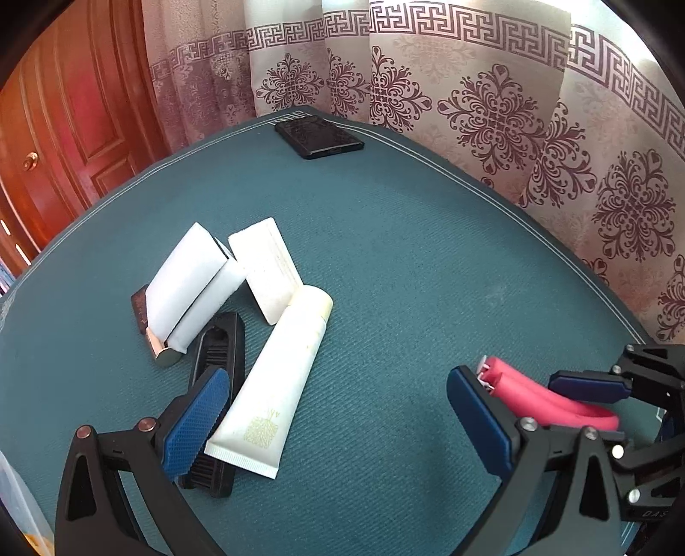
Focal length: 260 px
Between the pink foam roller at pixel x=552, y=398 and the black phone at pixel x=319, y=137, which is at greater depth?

black phone

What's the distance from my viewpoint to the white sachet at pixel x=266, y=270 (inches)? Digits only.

5.8

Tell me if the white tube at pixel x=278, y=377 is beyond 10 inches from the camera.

No.

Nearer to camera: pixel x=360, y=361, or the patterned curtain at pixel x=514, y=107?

pixel x=360, y=361

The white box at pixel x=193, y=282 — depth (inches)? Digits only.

4.8

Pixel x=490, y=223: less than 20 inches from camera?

Yes.

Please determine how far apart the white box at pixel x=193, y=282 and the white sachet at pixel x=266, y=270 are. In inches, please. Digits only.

1.7

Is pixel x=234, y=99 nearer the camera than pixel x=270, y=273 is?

No.

